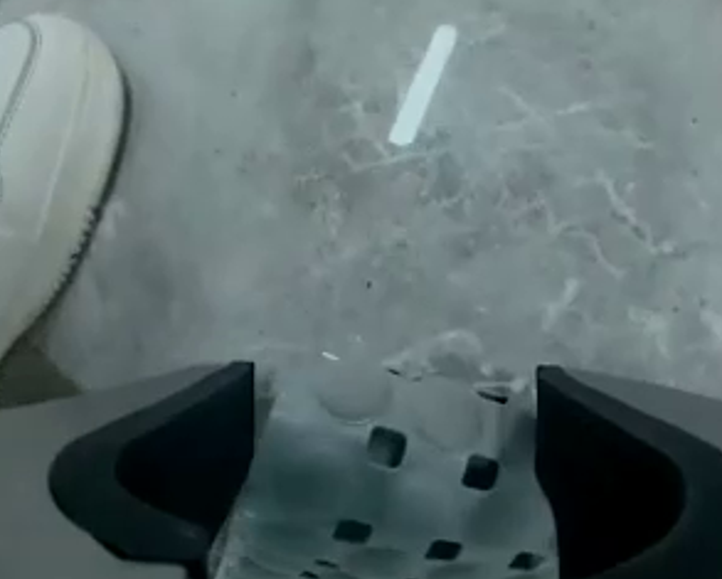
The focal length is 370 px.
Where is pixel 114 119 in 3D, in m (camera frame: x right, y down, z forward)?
(-0.106, -0.065, 0.133)

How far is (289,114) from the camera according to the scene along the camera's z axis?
13.1 cm

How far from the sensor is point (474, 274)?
12.9 centimetres

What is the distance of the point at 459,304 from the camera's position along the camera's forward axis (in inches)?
5.15

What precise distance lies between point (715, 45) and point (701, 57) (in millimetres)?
16

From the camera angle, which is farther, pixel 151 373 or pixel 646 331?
pixel 151 373

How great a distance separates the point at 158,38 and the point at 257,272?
11.7cm

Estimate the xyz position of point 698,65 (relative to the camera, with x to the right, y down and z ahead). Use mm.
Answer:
(158, -94, 110)

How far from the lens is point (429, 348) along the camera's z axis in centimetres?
13.3

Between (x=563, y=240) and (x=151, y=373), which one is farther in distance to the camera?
(x=151, y=373)

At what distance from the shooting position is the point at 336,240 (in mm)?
133

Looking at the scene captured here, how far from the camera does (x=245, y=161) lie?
134mm

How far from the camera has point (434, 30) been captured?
0.12m

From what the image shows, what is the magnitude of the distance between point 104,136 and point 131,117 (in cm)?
1.5

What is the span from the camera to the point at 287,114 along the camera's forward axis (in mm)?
131

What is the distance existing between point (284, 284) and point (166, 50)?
117 millimetres

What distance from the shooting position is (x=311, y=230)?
0.439 feet

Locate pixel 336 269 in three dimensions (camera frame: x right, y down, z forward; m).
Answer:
(-0.009, -0.007, 0.134)

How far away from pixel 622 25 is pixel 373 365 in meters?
0.18

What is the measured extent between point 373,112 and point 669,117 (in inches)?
5.05
